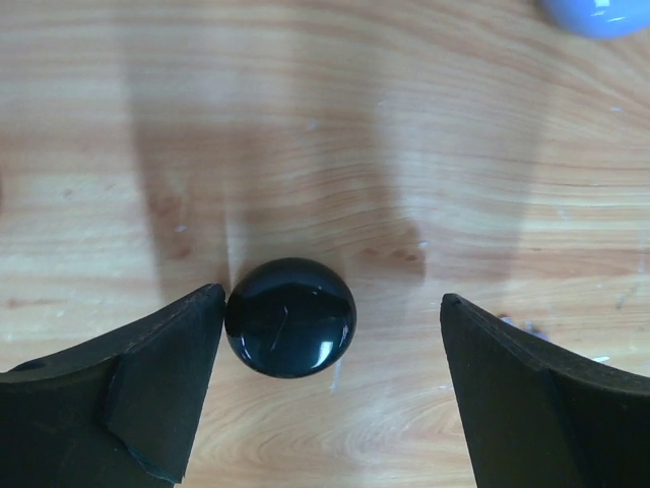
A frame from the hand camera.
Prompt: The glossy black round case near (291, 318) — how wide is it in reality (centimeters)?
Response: 4.9 centimeters, roughly.

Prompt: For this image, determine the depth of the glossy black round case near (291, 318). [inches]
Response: Estimated at 5.7 inches.

